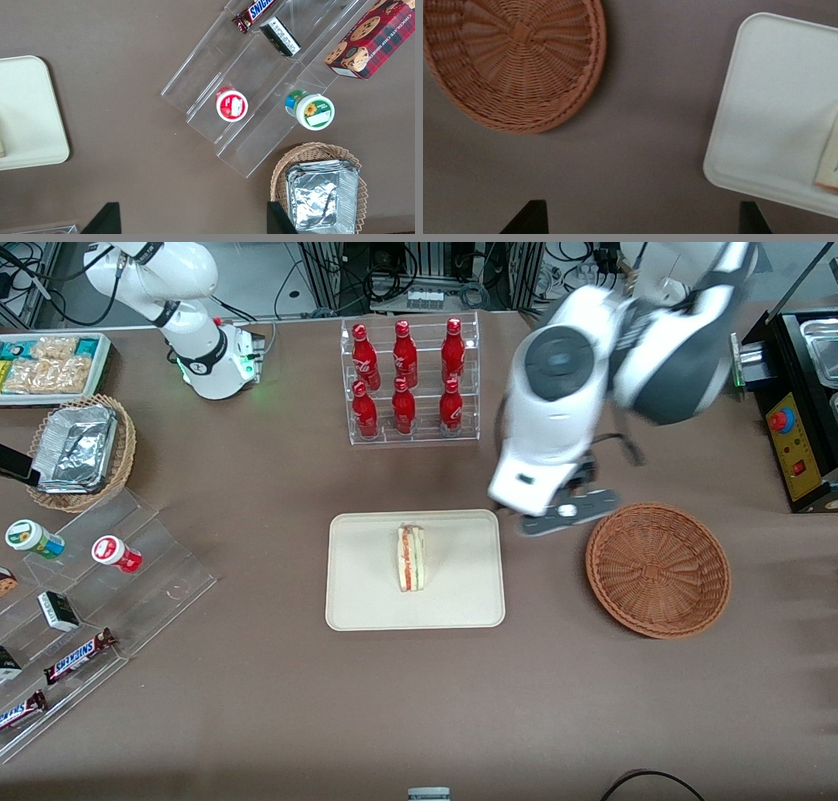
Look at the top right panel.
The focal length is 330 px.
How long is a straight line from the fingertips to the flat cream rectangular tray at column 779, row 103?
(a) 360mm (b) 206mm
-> a
